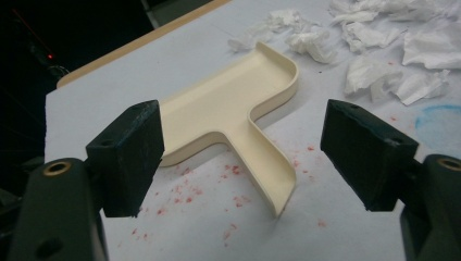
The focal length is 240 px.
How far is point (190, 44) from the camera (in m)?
0.353
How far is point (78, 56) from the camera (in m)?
1.594
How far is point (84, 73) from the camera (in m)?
0.425
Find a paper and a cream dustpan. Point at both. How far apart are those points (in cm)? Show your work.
Paper: pixel (426, 85), depth: about 19.1 cm
Cream dustpan: pixel (210, 113), depth: about 23.6 cm
Gap in the image plane: about 18.2 cm
Depth gap = 23.6 - 19.1 = 4.5 cm
Total distance = sqrt(gap in the image plane^2 + depth gap^2) = sqrt(18.2^2 + 4.5^2) = 18.7 cm
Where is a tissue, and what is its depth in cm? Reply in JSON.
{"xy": [433, 47], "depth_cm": 21.4}
